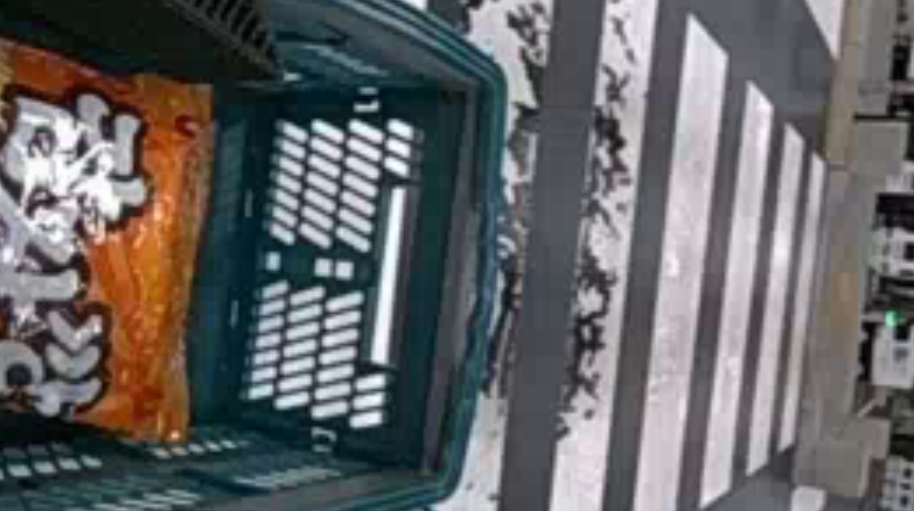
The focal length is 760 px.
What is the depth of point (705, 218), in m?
3.481
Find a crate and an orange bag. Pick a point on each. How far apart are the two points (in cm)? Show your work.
Crate: at (344, 281), depth ≈ 38.6 cm
Orange bag: at (71, 152), depth ≈ 27.9 cm
Offset in the image plane ≈ 8.4 cm
Depth offset = 38.6 - 27.9 = 10.7 cm
Distance = √(offset in the image plane² + depth offset²) = √(8.4² + 10.7²) = 13.6 cm
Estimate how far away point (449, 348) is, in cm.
34.9
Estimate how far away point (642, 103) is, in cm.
273.7
